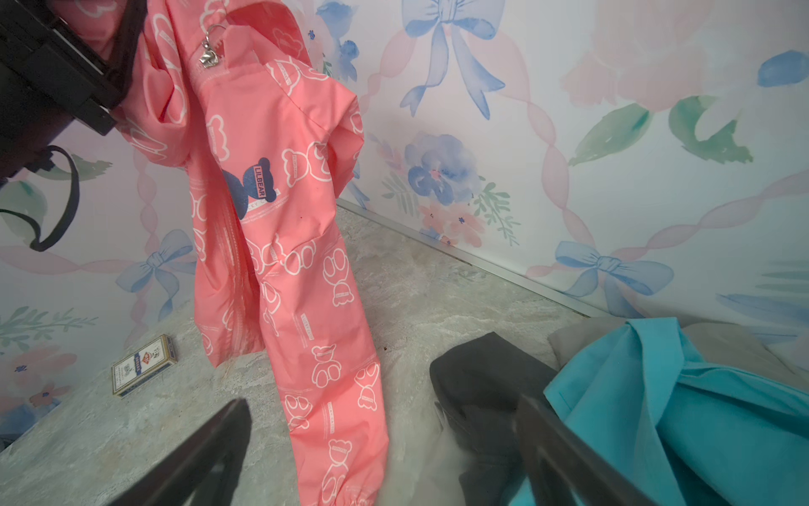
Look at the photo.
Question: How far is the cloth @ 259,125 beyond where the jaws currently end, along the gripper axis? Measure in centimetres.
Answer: Around 18.2 cm

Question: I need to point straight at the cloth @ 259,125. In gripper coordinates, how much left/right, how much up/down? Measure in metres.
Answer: Left 0.095 m and up 0.071 m

